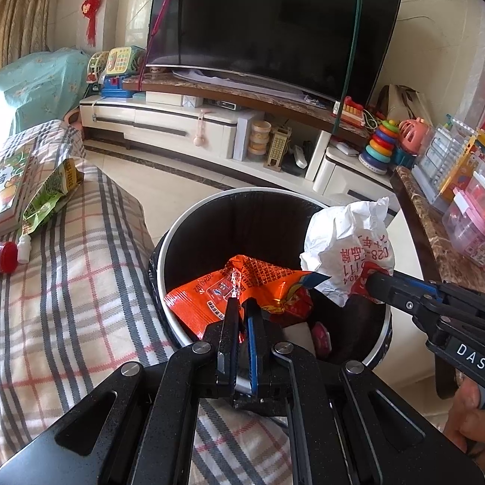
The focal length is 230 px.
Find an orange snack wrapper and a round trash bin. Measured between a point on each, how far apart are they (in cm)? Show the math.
Orange snack wrapper: at (279, 290), depth ≈ 12.6 cm
Round trash bin: at (260, 223), depth ≈ 26.6 cm
Gap in the image plane ≈ 5.1 cm
Depth gap = 26.6 − 12.6 = 14.0 cm
Distance = √(gap in the image plane² + depth gap²) = √(5.1² + 14.0²) = 14.9 cm
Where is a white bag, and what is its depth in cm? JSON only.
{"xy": [347, 243], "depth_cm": 12.9}
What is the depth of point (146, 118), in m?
1.029
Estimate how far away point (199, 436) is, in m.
0.108
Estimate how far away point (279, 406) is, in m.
0.124
